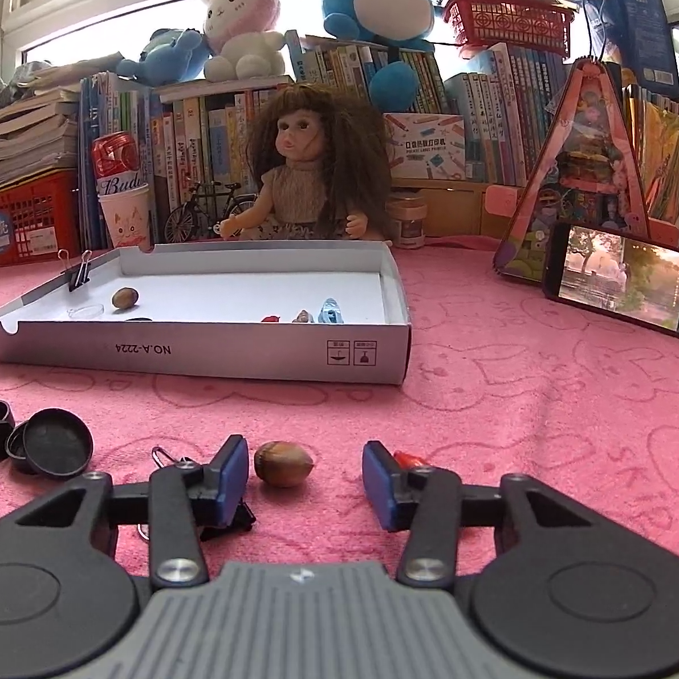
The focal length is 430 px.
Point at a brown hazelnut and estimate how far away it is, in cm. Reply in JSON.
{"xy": [284, 463], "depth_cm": 16.2}
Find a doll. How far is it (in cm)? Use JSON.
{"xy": [309, 177], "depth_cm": 50.2}
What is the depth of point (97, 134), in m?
0.560
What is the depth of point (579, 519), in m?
0.064
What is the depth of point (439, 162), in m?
0.550
